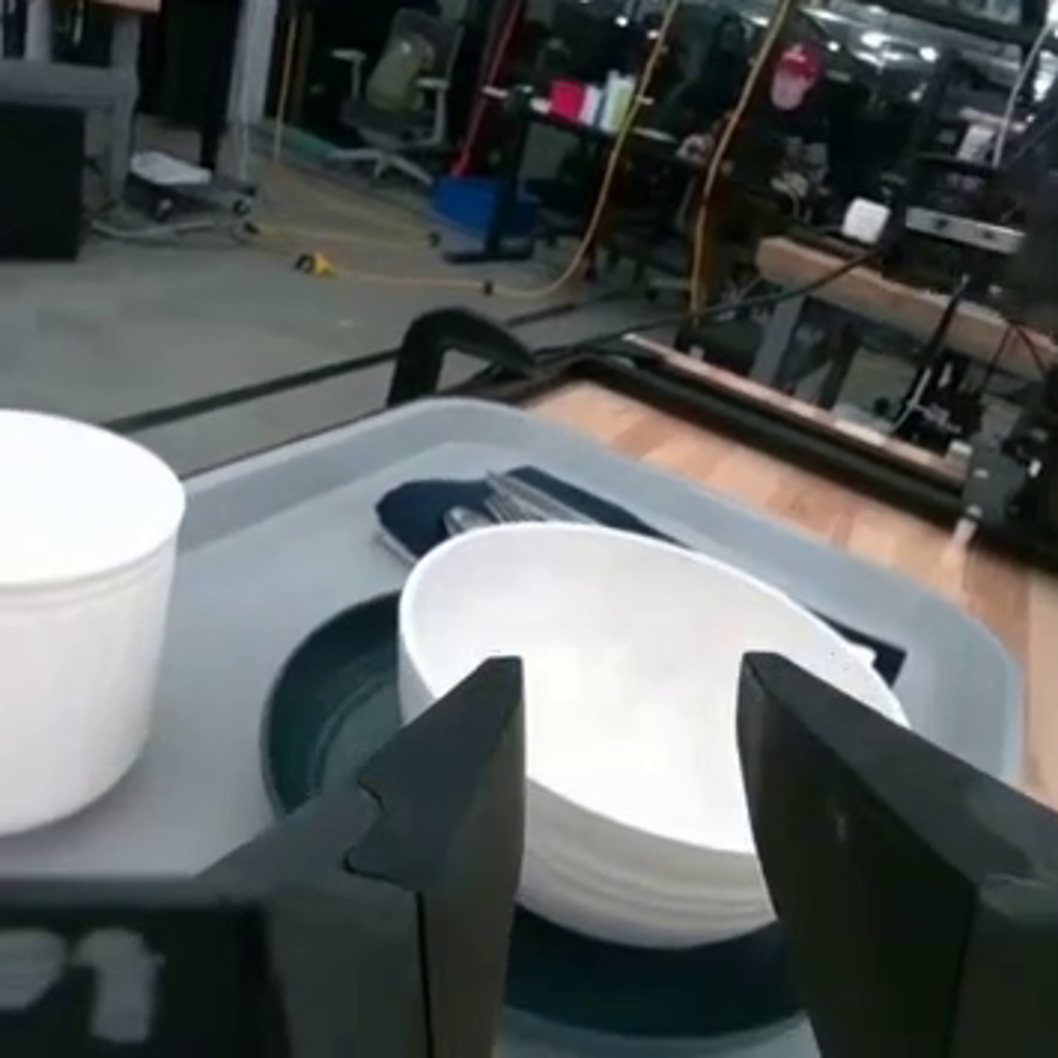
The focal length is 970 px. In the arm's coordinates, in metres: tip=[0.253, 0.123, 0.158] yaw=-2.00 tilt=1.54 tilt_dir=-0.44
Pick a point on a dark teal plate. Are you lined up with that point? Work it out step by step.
Dark teal plate: pixel (591, 984)
Where the gripper would land if lowered vertically: below the image
Gap right in the image ≈ 0.034 m
Gap up in the image ≈ 0.087 m
Image right, in the arm's axes = (cos(yaw), sin(yaw)) = (cos(-2.00), sin(-2.00)) = (-0.416, -0.909)
Image up, in the arm's axes = (-sin(yaw), cos(yaw)) = (0.909, -0.416)
Move = gap right · image right + gap up · image up = 0.034 · (-0.416, -0.909) + 0.087 · (0.909, -0.416) = (0.065, -0.067) m
Target = tip + move = (0.253, 0.123) + (0.065, -0.067) = (0.318, 0.056) m
Length of the move = √(0.065² + (-0.067)²) = 0.093 m
Lined up (within 0.02 m)? 0.093 ≥ 0.02, so no
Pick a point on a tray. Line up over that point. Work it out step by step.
Tray: pixel (305, 564)
Where the gripper would land if lowered vertically: below the image
Gap right in the image ≈ -0.087 m
Gap up in the image ≈ 0.287 m
Image right, in the arm's axes = (cos(yaw), sin(yaw)) = (cos(-2.00), sin(-2.00)) = (-0.416, -0.909)
Image up, in the arm's axes = (-sin(yaw), cos(yaw)) = (0.909, -0.416)
Move = gap right · image right + gap up · image up = -0.087 · (-0.416, -0.909) + 0.287 · (0.909, -0.416) = (0.297, -0.040) m
Target = tip + move = (0.253, 0.123) + (0.297, -0.040) = (0.550, 0.083) m
Length of the move = √(0.297² + (-0.040)²) = 0.300 m
Lined up already (within 0.02 m)? 0.300 ≥ 0.02, so no
